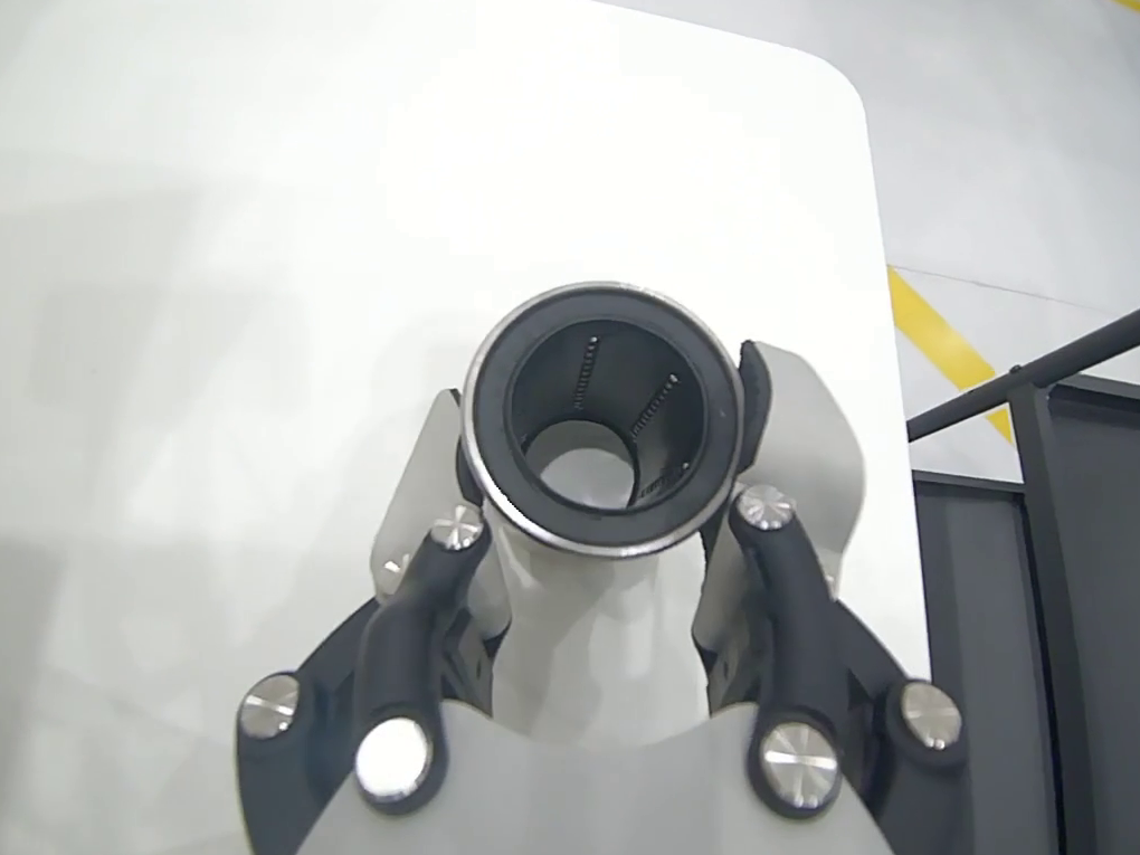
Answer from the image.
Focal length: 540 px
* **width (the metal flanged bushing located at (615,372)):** 49 millimetres
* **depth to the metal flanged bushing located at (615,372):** 121 millimetres
